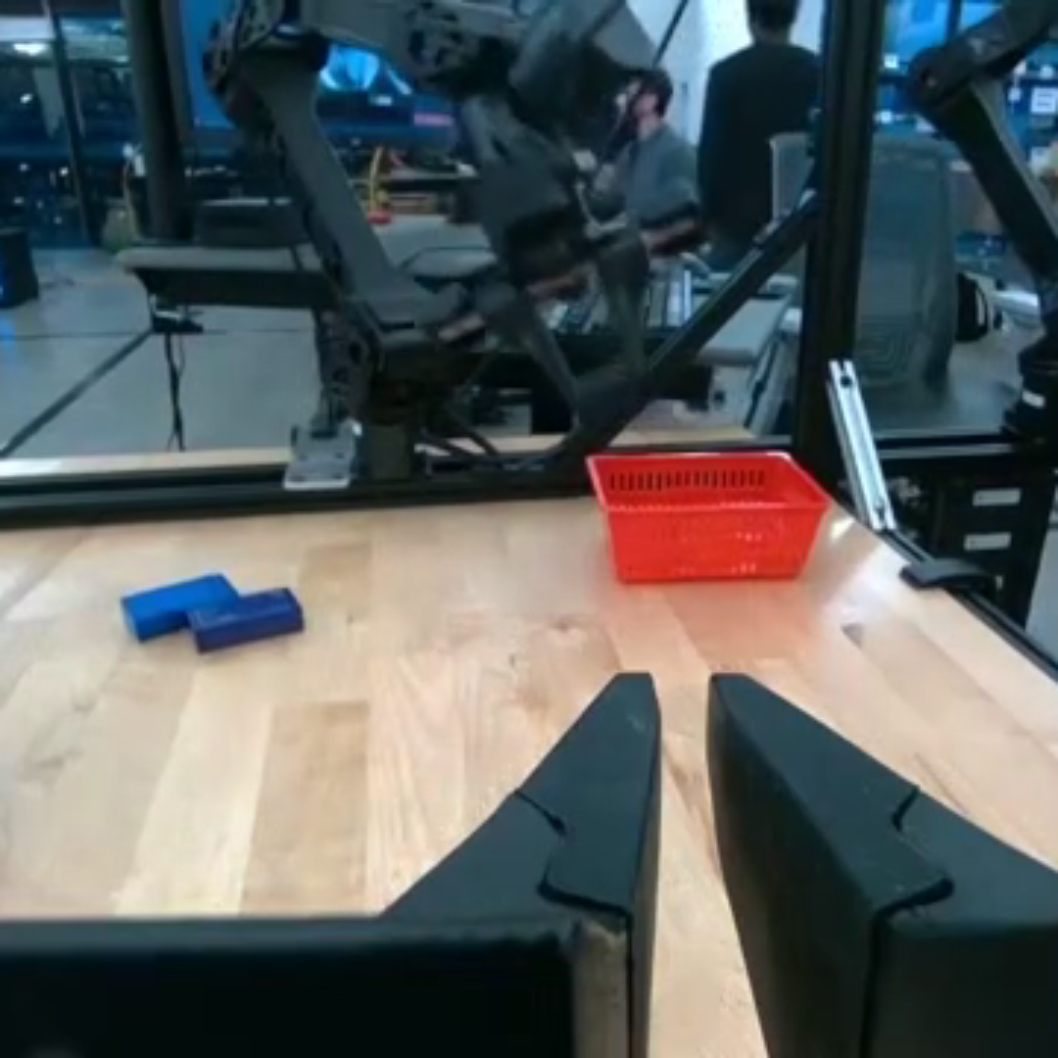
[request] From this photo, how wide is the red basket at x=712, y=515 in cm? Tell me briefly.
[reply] Roughly 14.0 centimetres.
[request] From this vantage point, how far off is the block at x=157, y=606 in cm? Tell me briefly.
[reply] It's roughly 55.3 centimetres from the lens.
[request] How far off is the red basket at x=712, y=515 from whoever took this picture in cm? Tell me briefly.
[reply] Looks like 60.8 centimetres.
